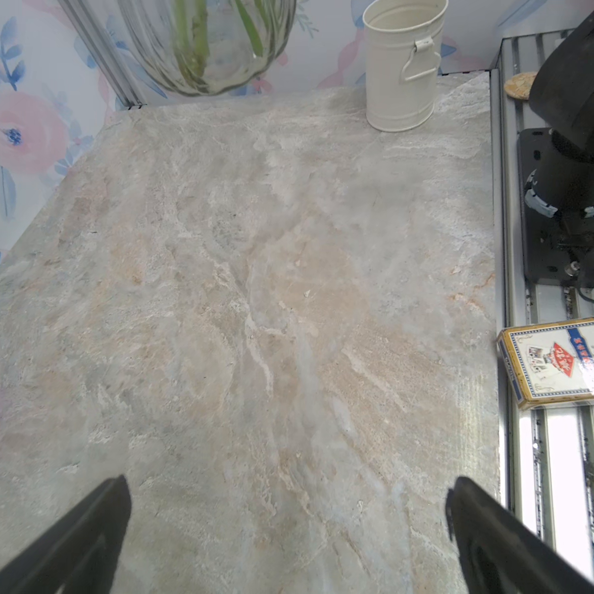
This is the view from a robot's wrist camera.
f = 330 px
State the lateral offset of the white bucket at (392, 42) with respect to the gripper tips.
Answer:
I'd say 124 mm right.
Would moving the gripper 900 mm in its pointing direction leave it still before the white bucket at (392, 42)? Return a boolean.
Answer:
False
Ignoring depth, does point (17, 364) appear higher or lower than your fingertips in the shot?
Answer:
In the shot, point (17, 364) appears higher than the fingertips.
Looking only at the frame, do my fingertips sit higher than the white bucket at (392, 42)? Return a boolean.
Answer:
False.
